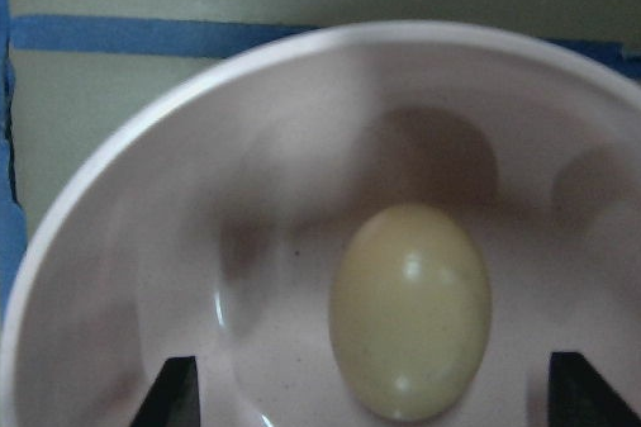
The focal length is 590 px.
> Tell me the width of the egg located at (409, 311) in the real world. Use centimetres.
4.1 cm
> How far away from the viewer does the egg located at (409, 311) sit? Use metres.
Close to 0.145 m.
